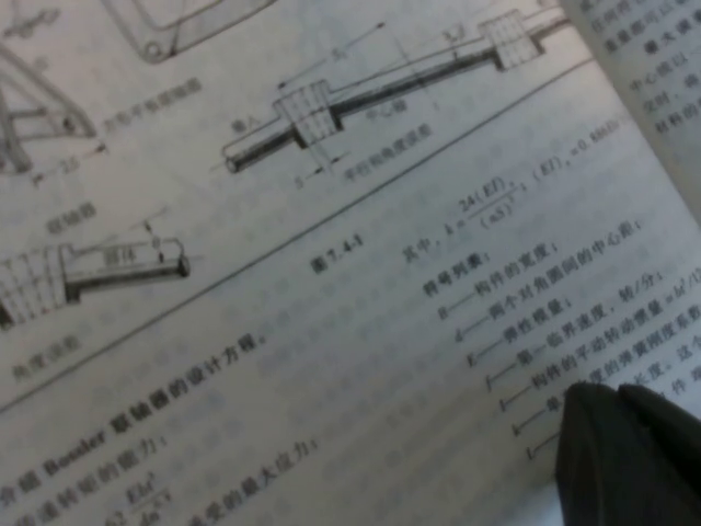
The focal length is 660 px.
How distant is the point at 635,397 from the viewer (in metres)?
0.106

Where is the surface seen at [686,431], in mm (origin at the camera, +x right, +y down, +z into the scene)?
(47, 22, 93)

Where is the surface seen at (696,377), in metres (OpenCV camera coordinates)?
(0.069, 0.021, 0.131)

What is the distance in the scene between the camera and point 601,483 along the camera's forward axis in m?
0.082

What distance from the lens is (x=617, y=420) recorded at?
9.6cm

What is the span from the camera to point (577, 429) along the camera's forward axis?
0.103 m

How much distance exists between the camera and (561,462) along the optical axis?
0.114m

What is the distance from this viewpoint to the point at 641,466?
84 millimetres

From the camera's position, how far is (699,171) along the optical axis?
0.136m

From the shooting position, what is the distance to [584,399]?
0.346 ft

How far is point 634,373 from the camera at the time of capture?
129 millimetres

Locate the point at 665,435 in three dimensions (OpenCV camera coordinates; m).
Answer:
(0.044, 0.023, 0.092)
